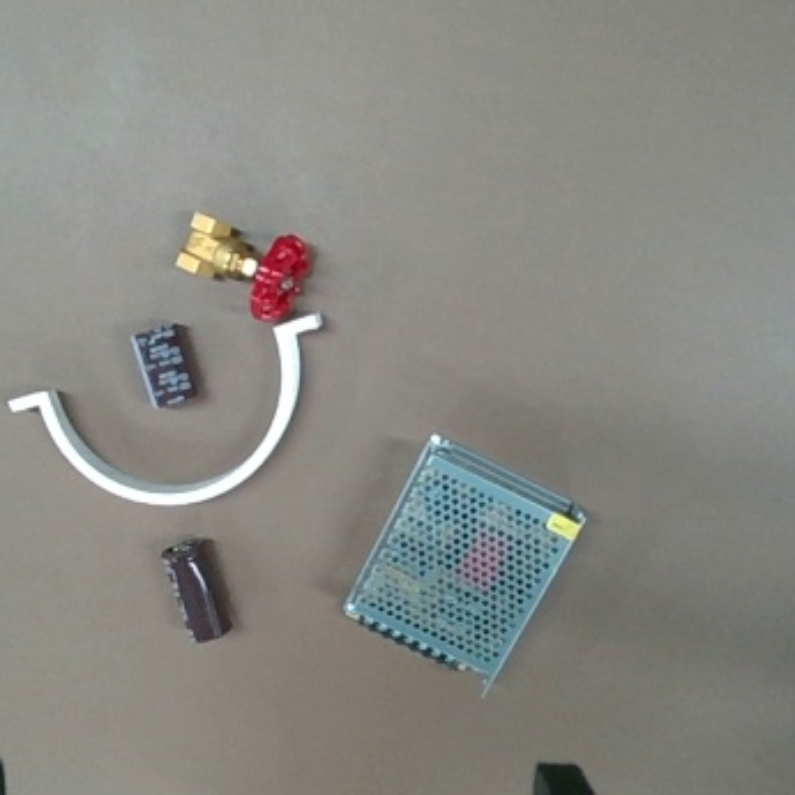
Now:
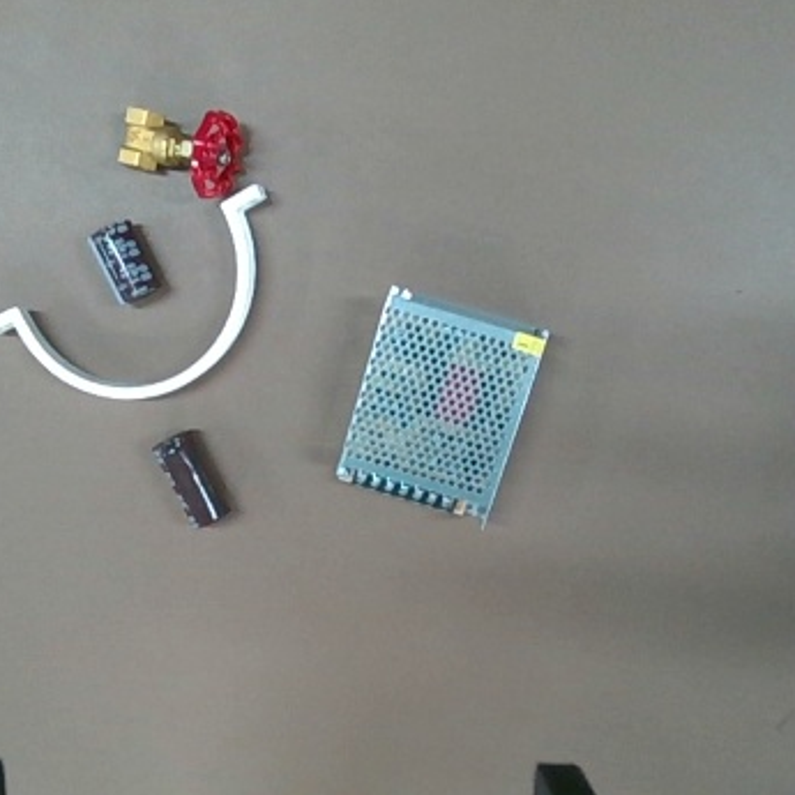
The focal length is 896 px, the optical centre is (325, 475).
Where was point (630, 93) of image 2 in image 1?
[709, 287]
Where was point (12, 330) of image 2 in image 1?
[37, 410]
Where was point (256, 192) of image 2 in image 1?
[313, 320]
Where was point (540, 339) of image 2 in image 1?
[575, 523]
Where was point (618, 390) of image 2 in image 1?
[643, 576]
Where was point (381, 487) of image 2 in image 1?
[387, 633]
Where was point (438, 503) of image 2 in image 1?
[443, 659]
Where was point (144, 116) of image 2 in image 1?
[210, 225]
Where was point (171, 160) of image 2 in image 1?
[231, 273]
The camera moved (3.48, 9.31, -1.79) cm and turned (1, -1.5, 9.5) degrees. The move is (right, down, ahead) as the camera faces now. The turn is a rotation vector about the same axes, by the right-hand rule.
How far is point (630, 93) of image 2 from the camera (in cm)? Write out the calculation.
In image 1: (709, 287)
Lens distortion: small
Without the rotation = (709, 287) rotated by (-1, 1.5, -9.5) degrees = (700, 238)
Shift in y = 238 - 93 = 145 px
Pixels from centre = 238 - 475 = -237 px
Depth = (focal length * move down - pixels from centre * move ahead) / shift = (896 * 9.31 - (-237) * (-1.79)) / 145 = (8341.76 - 424.23) / 145 = 7917.53 / 145 = 54.6 cm
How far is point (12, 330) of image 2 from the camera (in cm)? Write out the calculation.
In image 1: (37, 410)
Lens distortion: small
Without the rotation = (37, 410) rotated by (-1, 1.5, -9.5) degrees = (57, 472)
Shift in y = 472 - 330 = 142 px
Pixels from centre = 472 - 475 = -3 px
Depth = (focal length * move down - pixels from centre * move ahead) / shift = (896 * 9.31 - (-3) * (-1.79)) / 142 = (8341.76 - 5.37) / 142 = 8336.39 / 142 = 58.7 cm
